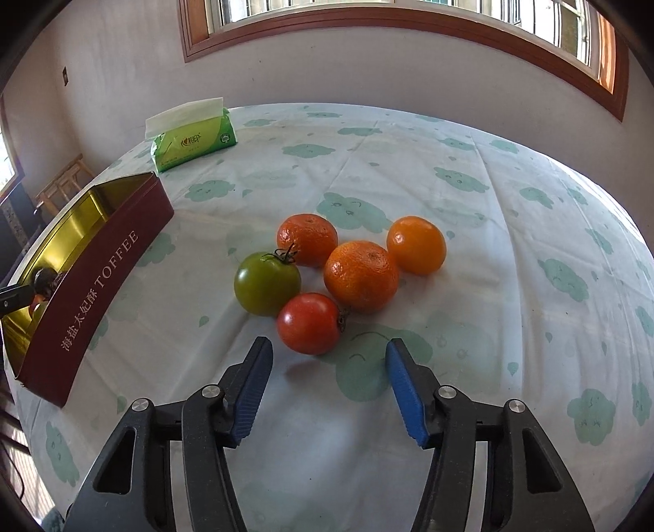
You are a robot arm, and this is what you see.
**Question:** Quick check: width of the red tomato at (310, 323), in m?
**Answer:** Approx. 0.03 metres

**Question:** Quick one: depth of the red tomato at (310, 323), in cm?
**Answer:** Approx. 11 centimetres

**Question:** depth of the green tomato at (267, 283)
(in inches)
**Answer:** Approx. 5 inches

